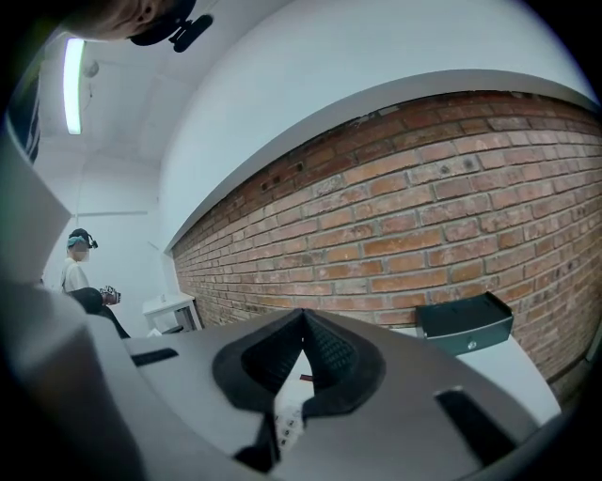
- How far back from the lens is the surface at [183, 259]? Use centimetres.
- The depth is 143.7 centimetres.
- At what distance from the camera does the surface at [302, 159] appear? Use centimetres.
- Maybe 51.0 centimetres.
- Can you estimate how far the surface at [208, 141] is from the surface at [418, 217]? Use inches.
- ~42.2 inches
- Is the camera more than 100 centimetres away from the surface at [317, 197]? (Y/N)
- N
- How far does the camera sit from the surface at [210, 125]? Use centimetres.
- The camera is 64.9 centimetres from the surface at [210, 125].
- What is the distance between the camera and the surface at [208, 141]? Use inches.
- Approximately 25.6 inches.
